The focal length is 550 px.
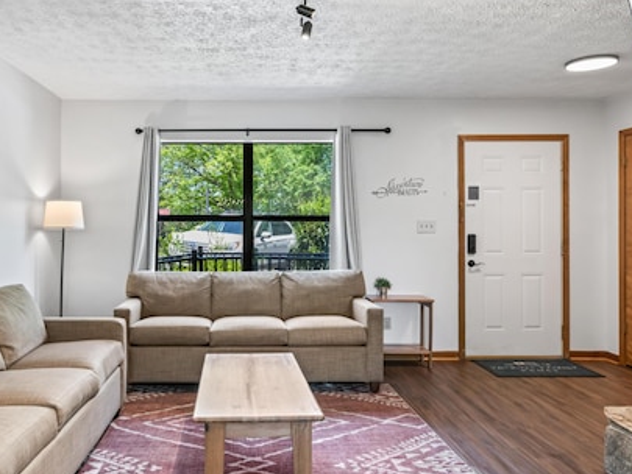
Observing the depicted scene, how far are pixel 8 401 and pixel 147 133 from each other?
3.34m

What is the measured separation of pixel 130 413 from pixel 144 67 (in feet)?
8.44

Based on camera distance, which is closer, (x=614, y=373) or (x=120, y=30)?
(x=120, y=30)

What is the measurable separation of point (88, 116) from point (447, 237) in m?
3.67

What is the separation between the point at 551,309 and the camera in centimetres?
559

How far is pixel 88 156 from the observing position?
16.9 feet

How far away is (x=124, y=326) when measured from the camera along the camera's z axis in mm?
3686

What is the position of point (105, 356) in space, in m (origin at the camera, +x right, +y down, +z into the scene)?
(-1.28, 0.72, 3.20)

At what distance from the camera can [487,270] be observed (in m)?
5.52

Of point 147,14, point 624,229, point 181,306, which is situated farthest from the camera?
point 624,229

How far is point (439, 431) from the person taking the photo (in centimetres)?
348

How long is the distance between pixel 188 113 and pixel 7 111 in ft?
5.77

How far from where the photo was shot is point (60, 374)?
106 inches

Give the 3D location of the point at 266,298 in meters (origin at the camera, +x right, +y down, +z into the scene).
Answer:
(-0.45, 0.54, 4.79)

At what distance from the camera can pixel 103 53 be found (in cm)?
380

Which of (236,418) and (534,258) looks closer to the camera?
(236,418)

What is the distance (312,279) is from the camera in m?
4.88

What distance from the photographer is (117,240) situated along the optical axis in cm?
519

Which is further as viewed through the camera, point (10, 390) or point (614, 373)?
point (614, 373)

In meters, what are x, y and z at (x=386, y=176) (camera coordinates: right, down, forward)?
(0.66, -0.58, 5.44)

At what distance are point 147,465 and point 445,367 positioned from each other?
10.3 feet

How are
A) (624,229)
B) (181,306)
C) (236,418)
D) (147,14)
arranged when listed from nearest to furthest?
(236,418), (147,14), (181,306), (624,229)

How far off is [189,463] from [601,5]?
338 cm
